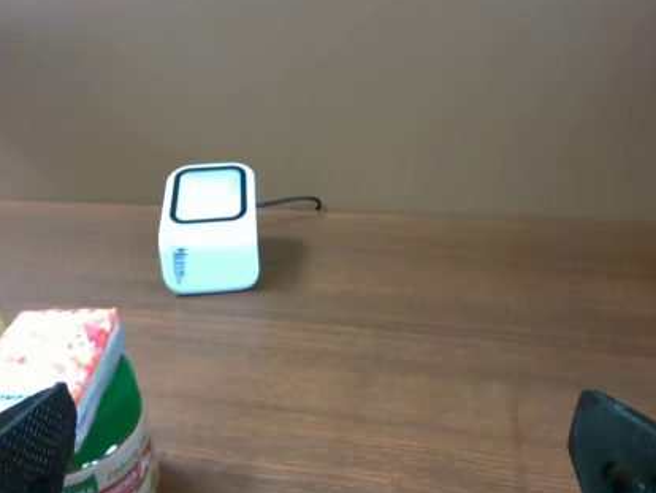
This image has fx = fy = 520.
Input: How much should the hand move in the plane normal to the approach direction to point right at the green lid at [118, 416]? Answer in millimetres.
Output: 99 millimetres left, then 115 millimetres down.
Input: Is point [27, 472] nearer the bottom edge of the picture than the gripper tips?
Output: Yes.
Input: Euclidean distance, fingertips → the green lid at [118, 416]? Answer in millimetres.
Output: 189 millimetres.
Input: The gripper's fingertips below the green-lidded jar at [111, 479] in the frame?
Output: No.
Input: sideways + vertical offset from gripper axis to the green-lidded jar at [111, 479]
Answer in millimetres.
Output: 102 millimetres left, then 141 millimetres down.
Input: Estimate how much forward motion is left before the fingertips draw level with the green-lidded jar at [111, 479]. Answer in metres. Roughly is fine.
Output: 0.10 metres.
